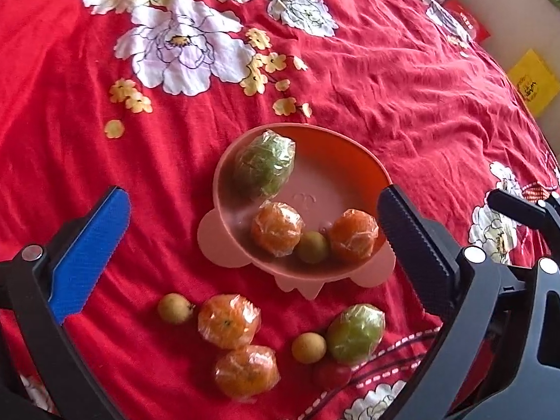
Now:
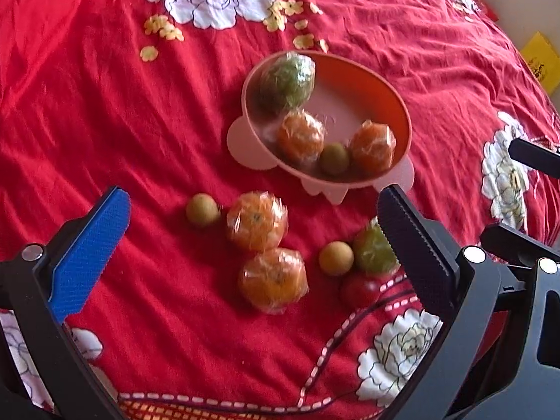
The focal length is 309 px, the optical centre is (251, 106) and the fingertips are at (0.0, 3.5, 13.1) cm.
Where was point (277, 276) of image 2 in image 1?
[248, 375]
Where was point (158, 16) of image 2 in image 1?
[125, 81]
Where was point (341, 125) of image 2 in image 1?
[321, 205]
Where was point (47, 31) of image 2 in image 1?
[10, 96]
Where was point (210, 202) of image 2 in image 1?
[181, 303]
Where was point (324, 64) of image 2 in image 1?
[305, 137]
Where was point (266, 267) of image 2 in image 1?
[237, 367]
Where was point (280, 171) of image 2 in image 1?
[253, 268]
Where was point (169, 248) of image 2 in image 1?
[144, 343]
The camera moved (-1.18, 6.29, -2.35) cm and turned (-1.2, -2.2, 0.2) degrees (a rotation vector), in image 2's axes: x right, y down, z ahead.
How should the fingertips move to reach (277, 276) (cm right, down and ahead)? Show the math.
In image 1: (248, 375)
Lens distortion: too large to triangulate
Depth by eye: about 16.5 cm
Right of the camera: about 1.6 cm
Down from the camera: about 10.2 cm
From the fingertips = (right, down, depth) - fingertips = (1.6, 10.2, 16.5) - (0.0, 3.5, 13.1) = (1.6, 6.7, 3.4) cm
Between the fingers? no
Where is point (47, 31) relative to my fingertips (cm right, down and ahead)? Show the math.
In image 1: (10, 96)
Lens distortion: too large to triangulate
Depth by eye: about 25.4 cm
Right of the camera: about -20.5 cm
Down from the camera: about -7.5 cm
From the fingertips = (right, down, depth) - fingertips = (-20.5, -7.5, 25.4) - (0.0, 3.5, 13.1) = (-20.5, -11.0, 12.3) cm
Between the fingers? no
